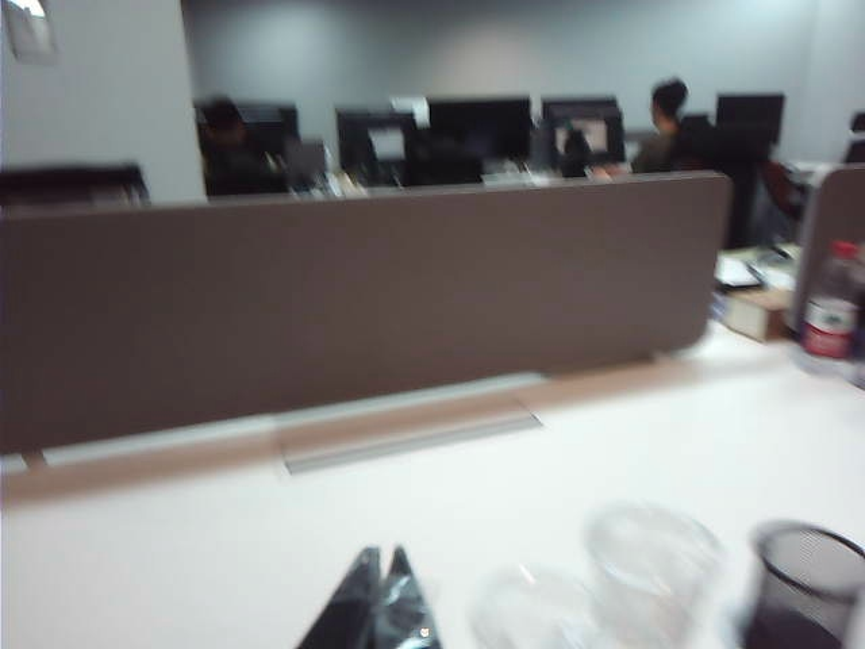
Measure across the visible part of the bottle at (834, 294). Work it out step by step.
Real span ≈ 23.0 cm
Edges: (823, 372), (842, 240)
Span in pixels = √((842 − 823)² + (372 − 240)²) = 133 px
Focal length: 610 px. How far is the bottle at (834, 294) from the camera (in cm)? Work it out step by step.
Depth = focal length × real span / span in pixels = 610 × 23.0 / 133 = 105.5 cm
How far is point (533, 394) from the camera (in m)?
1.02
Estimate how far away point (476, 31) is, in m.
4.60
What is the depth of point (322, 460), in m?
0.83
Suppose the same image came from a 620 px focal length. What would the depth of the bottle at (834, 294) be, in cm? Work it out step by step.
Depth = focal length × real span / span in pixels = 620 × 23.0 / 133 = 107.2 cm
